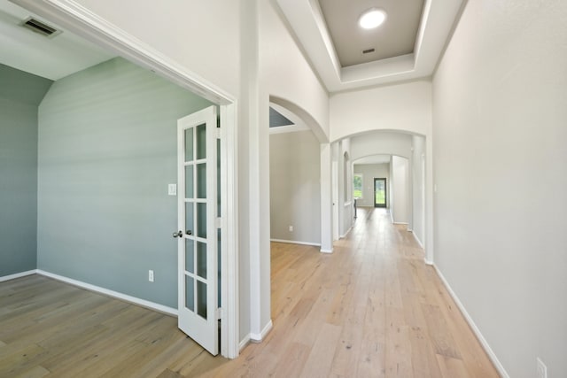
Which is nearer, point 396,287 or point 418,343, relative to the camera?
point 418,343

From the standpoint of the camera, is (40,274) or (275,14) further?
(40,274)

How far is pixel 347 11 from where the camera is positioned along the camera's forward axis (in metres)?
2.98

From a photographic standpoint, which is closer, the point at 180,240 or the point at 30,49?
the point at 180,240

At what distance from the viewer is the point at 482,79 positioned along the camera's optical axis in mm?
1908

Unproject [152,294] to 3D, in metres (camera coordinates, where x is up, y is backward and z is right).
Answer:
(-1.18, -2.57, -1.46)

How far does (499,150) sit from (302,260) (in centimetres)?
336

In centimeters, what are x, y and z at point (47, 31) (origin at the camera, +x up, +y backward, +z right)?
(164, -239, -245)

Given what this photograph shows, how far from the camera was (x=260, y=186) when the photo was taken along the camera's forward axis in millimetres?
2029

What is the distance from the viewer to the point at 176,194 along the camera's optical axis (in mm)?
2402

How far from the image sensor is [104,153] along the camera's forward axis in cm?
291

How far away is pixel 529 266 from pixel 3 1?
4.38 meters

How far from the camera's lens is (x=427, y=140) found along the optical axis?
12.9 ft

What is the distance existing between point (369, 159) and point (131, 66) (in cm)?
1243

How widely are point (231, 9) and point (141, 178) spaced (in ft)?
6.45

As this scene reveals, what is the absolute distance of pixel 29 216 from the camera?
355 cm

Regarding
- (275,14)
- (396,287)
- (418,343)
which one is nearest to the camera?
(418,343)

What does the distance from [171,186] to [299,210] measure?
141 inches

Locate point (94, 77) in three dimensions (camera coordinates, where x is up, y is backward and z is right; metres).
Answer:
(1.46, -3.01, -2.47)

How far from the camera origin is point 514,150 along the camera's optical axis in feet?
4.84

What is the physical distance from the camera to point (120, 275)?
9.11ft

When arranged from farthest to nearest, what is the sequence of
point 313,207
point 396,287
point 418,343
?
point 313,207, point 396,287, point 418,343

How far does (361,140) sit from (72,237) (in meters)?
7.47
